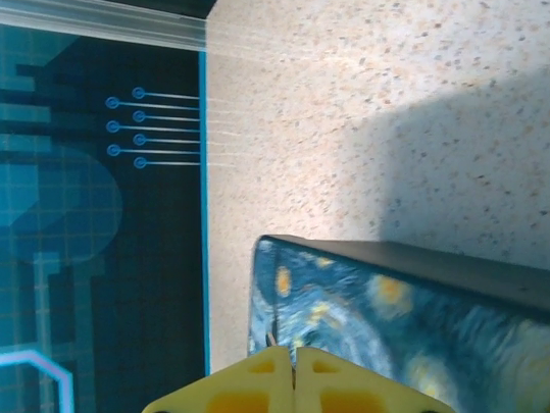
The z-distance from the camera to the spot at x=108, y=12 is 597 mm.
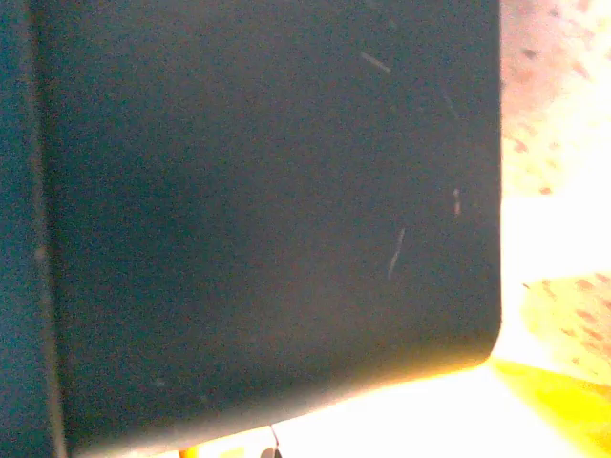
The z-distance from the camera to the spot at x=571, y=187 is 72 mm.
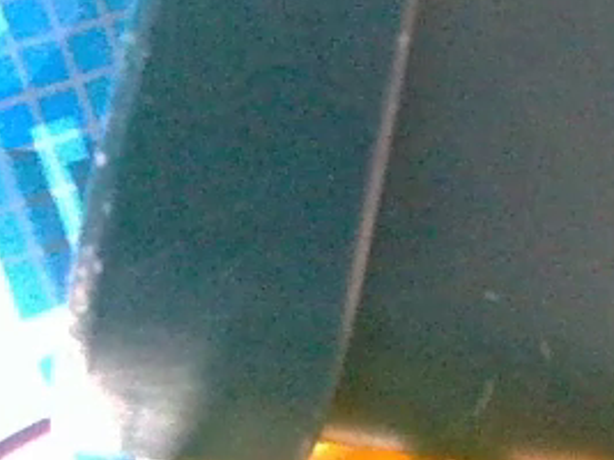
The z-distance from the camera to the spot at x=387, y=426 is 70 mm.
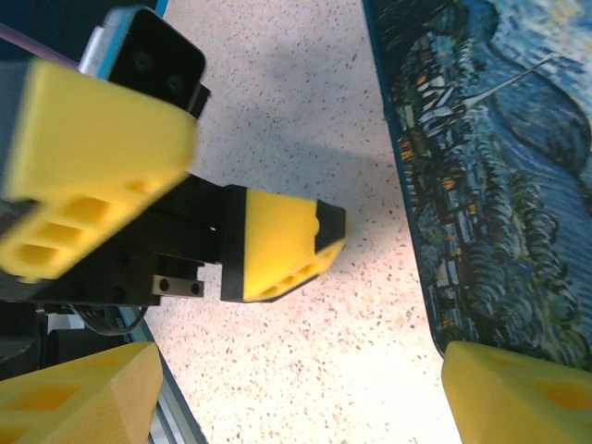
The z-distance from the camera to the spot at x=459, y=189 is 98 mm.
